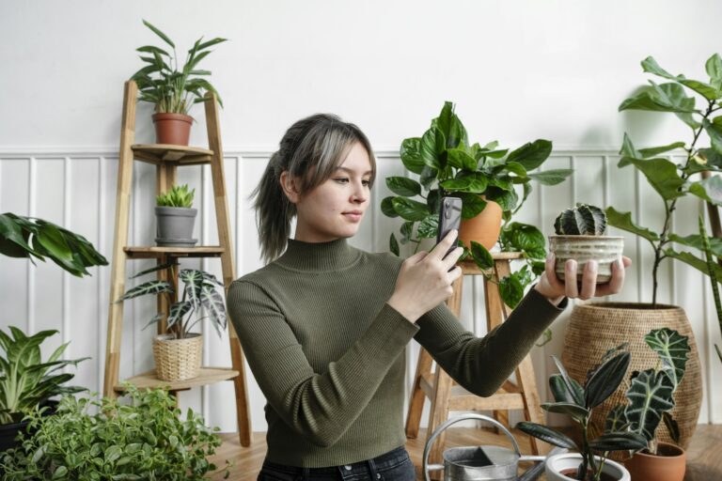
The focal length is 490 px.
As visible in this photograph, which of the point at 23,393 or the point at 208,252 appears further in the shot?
the point at 208,252

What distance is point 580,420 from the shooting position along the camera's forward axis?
33.3 inches

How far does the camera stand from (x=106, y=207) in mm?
2104

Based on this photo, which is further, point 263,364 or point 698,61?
point 698,61

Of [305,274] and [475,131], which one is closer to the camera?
[305,274]

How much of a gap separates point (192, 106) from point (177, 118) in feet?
0.78

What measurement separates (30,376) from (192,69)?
1.27m

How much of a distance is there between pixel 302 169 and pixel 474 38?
150 cm

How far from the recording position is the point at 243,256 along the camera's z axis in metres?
2.12

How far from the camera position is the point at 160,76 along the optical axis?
6.96 ft

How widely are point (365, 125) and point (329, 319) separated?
131cm

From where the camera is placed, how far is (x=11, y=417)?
147 cm

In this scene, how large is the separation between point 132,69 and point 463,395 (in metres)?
1.91

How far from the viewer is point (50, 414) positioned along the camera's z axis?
1.55 meters

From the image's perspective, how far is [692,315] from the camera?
7.11 feet

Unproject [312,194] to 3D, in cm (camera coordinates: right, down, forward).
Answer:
(-10, -10, 103)

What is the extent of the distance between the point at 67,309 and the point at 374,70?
166cm

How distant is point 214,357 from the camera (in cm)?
210

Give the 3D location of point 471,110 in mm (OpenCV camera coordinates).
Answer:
(487, -575, 2180)

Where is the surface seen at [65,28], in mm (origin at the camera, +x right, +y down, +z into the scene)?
(-1274, -914, 2129)

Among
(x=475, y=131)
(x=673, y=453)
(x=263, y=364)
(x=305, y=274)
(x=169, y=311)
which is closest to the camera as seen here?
(x=263, y=364)

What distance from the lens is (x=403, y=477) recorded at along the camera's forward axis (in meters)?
1.03

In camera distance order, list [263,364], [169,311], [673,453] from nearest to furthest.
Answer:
[263,364]
[673,453]
[169,311]
